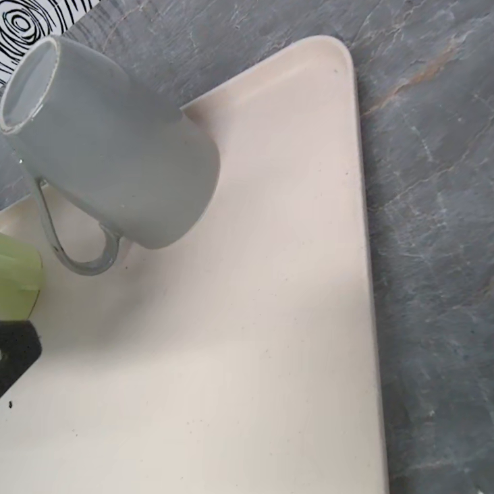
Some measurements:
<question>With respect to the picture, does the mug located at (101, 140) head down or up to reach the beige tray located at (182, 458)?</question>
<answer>Down.</answer>
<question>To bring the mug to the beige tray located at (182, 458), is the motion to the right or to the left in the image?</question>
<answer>Right.</answer>
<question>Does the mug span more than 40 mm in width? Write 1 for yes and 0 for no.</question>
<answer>1</answer>
